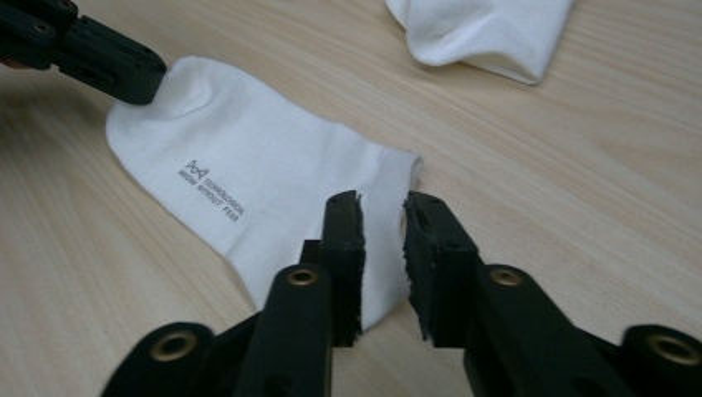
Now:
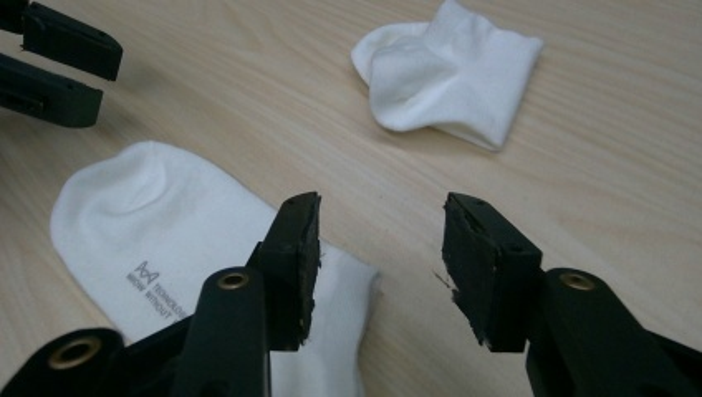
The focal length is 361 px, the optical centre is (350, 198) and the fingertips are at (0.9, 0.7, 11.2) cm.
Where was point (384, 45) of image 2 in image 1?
out of view
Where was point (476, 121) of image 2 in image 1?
[515, 52]
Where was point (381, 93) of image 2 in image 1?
[419, 27]
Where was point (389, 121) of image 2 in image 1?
[426, 56]
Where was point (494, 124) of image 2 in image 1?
[533, 55]
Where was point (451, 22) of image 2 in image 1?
out of view
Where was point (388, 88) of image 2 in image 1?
[425, 22]
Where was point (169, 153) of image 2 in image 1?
[213, 66]
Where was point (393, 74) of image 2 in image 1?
[432, 7]
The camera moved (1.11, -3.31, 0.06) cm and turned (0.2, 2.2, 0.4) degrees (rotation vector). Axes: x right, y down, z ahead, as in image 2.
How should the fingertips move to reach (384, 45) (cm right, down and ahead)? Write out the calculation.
Match in image 1: out of view, so can't triangulate
Depth ≈ 21.3 cm
Right of the camera = (x - centre x) × depth / focal length = (384 - 350) × 21.3 / 361 = 2.0 cm
Down from the camera = (y - centre y) × depth / focal length = (45 - 198) × 21.3 / 361 = -9.0 cm
From the fingertips = (right, down, depth) - fingertips = (2.0, -9.0, 21.3) - (0.9, 0.7, 11.2) = (1.1, -9.7, 10.1) cm
If I closed now, would that point be between the fingertips? no
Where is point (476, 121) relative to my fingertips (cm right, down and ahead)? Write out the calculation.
Match in image 1: (515, 52)
Lens distortion: small
Without the rotation = (515, 52) rotated by (-0.2, -2.2, -0.4) degrees = (497, 55)
Parallax in y = 55 - 121 = -66 px
Pixels from centre = 55 - 198 = -143 px
Depth = (focal length × move down - pixels from centre × move ahead) / parallax = (361 × (-3.31) - (-143) × 0.06) / (-66) = (-1194.91 - (-8.58)) / (-66) = -1186.33 / (-66) = 18.0 cm
Right of the camera = (x - centre x) × depth / focal length = (476 - 350) × 18.0 / 361 = 6.3 cm
Down from the camera = (y - centre y) × depth / focal length = (121 - 198) × 18.0 / 361 = -3.8 cm
From the fingertips = (right, down, depth) - fingertips = (6.3, -3.8, 18.0) - (0.9, 0.7, 11.2) = (5.4, -4.5, 6.8) cm
If I closed now, would that point be between the fingertips? no
